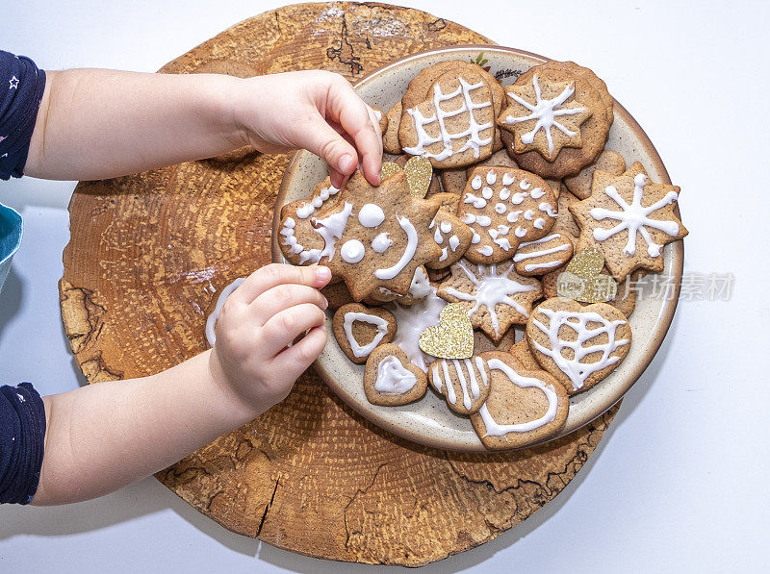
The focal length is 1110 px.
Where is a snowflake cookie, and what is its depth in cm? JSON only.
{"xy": [628, 220], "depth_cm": 72.9}
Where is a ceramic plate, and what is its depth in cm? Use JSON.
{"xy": [431, 406], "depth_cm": 73.2}
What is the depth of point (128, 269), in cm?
77.2
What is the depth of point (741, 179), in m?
0.868
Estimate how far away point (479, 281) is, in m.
0.738
